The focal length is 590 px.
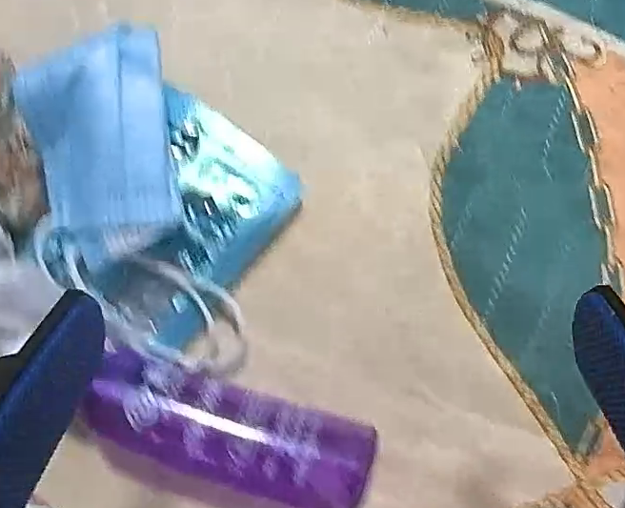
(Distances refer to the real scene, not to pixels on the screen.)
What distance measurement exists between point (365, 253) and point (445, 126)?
54mm

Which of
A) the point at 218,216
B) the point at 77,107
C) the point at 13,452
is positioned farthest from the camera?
the point at 218,216

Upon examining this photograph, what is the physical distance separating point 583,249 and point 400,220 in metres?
0.066

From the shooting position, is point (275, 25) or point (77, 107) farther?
point (275, 25)

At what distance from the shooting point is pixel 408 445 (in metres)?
0.183

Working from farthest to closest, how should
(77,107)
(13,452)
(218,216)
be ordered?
(218,216)
(77,107)
(13,452)

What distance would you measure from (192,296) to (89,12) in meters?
0.127

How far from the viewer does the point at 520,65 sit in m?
0.202

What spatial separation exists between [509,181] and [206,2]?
0.446ft

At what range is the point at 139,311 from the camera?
0.626 feet

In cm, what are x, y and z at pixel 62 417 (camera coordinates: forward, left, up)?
(9.7, 4.5, -3.1)

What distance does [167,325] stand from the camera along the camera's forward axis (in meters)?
0.192

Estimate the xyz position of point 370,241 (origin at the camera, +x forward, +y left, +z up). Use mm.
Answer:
(198, -19, 4)

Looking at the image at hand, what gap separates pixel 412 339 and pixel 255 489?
70mm

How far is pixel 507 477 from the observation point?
0.582ft

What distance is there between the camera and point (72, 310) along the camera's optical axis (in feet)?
0.344

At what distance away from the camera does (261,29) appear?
0.698 ft

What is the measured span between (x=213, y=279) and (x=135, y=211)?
0.118 ft

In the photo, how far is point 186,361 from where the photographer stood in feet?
0.634

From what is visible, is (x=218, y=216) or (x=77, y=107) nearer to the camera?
(x=77, y=107)

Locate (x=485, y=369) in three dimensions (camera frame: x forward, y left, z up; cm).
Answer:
(18.5, -5.6, -3.9)

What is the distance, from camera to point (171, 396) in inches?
6.35
